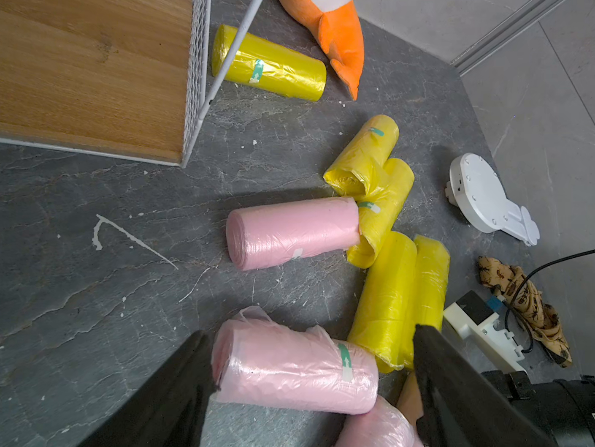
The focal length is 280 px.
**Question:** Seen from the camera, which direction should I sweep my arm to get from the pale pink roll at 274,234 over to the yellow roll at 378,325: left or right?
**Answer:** right

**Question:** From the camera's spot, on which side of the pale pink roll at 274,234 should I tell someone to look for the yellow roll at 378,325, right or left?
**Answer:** right

